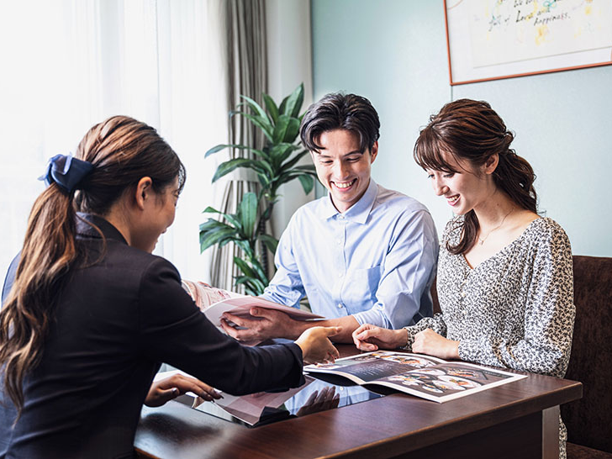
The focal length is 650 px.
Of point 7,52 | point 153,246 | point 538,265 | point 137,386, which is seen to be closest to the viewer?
point 137,386

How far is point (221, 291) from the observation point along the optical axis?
152 cm

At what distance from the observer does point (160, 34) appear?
10.1ft

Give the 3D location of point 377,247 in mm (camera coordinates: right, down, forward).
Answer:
(225, 57, 2073)

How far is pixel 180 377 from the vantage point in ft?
4.23

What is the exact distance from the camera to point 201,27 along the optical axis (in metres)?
3.25

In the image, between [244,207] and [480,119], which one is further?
[244,207]

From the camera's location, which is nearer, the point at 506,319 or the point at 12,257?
the point at 506,319

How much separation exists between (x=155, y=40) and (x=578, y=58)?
1824 millimetres

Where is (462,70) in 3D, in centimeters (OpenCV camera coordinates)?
(69, -70, 289)

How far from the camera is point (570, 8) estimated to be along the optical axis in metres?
2.45

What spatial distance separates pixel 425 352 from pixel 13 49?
6.54 feet

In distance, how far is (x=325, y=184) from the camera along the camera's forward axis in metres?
2.17

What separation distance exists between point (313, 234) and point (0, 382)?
4.28 ft

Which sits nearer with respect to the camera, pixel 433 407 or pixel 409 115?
pixel 433 407

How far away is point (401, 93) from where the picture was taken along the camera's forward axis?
3.18m

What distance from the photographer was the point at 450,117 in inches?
64.0

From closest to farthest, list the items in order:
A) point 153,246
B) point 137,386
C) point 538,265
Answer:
point 137,386, point 153,246, point 538,265

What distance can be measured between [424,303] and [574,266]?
46cm

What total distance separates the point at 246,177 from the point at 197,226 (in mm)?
391

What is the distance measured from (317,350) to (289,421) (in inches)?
8.5

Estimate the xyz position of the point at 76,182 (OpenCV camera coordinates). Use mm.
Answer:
(-377, -76, 1072)

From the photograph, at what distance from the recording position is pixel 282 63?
11.6ft
